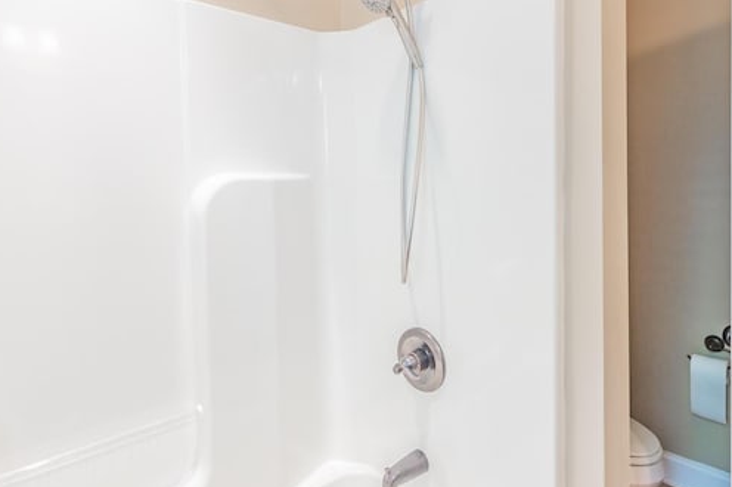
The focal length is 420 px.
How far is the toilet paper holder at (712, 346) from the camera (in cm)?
179.2
